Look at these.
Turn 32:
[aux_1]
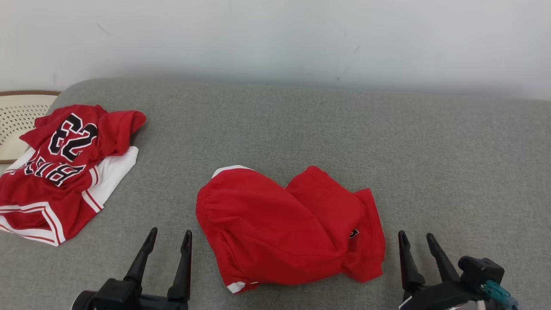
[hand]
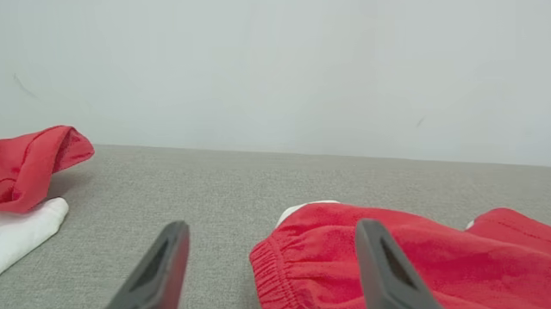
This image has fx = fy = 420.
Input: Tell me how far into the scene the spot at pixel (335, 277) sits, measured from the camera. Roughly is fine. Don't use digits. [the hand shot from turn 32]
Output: nineteen centimetres
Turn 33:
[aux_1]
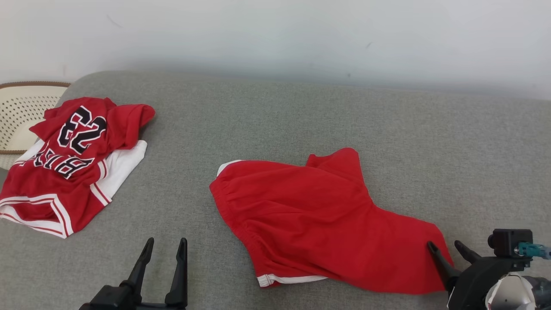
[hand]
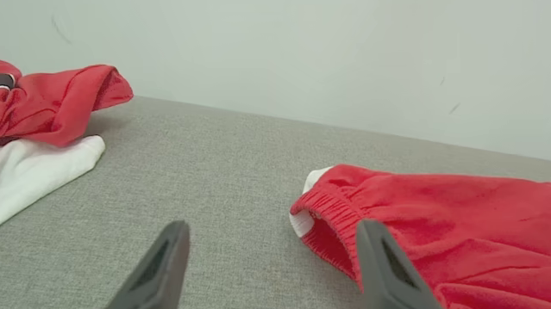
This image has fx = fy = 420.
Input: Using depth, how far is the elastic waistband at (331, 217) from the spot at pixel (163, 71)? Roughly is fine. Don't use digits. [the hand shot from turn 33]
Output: forty-four centimetres
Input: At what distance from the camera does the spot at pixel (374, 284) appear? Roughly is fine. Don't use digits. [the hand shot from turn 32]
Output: eight centimetres
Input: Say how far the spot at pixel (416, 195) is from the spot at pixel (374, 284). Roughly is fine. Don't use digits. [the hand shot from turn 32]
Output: twenty-nine centimetres
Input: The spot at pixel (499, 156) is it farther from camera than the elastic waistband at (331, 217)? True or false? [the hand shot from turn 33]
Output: true
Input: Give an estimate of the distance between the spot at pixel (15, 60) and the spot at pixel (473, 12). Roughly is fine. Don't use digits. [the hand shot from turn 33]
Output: sixty centimetres
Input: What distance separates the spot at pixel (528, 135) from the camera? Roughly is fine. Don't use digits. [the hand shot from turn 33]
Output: sixty-two centimetres
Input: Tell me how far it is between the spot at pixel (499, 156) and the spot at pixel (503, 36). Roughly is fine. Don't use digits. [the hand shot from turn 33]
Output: twenty-two centimetres
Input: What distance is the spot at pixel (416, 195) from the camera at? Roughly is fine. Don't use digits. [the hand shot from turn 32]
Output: thirty-six centimetres
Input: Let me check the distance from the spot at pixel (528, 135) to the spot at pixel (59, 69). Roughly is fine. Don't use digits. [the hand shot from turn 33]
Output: sixty-seven centimetres
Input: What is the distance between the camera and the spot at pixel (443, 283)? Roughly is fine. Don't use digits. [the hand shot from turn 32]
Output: twenty-one centimetres
